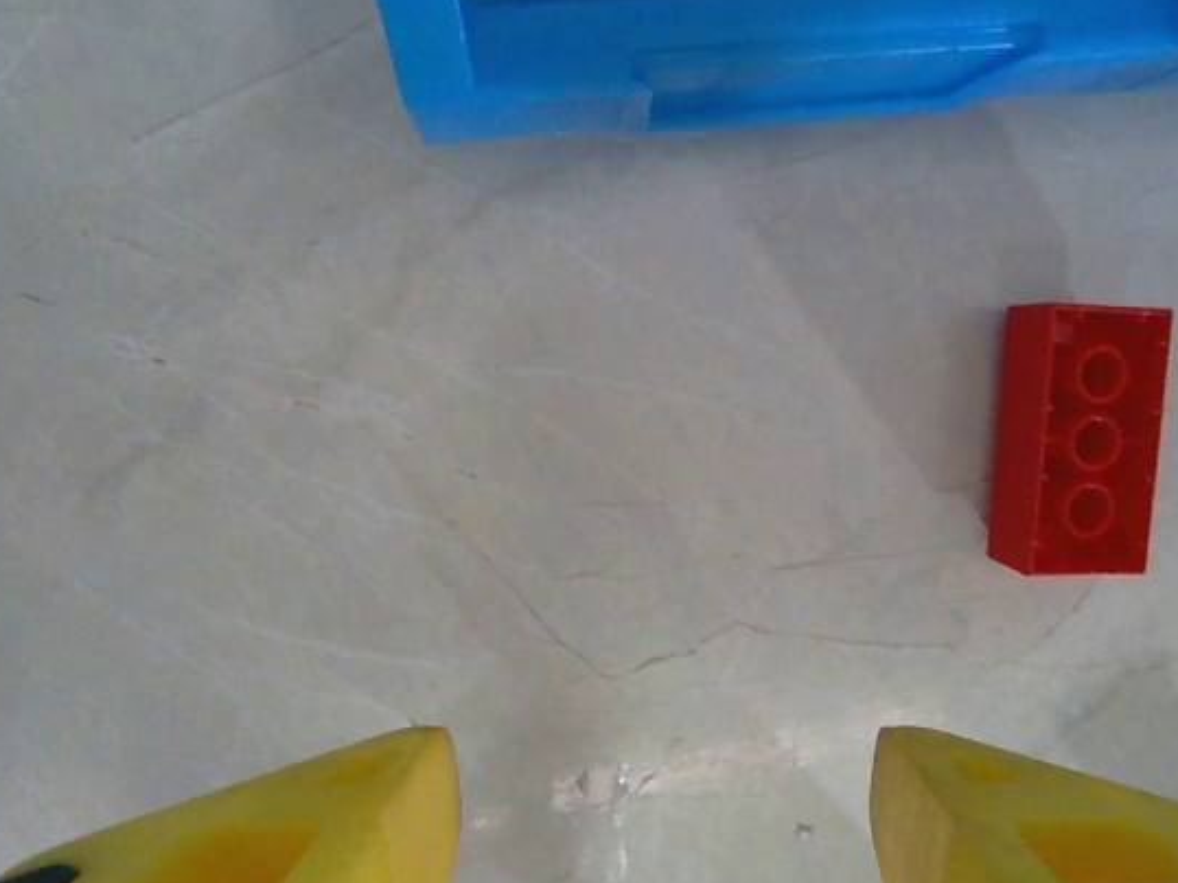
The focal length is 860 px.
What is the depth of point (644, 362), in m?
0.20
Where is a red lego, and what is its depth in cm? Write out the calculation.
Location: (1078, 439)
Edge pixels: (1063, 571), (1090, 305)
Apparent size = √((1090 − 1063)² + (571 − 305)²) = 267 px
Actual size ≈ 6.3 cm
Depth = focal length × actual size / apparent size = 860 × 6.3 / 267 = 20.3 cm
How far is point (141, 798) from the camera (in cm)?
20.0
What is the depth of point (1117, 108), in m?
0.21
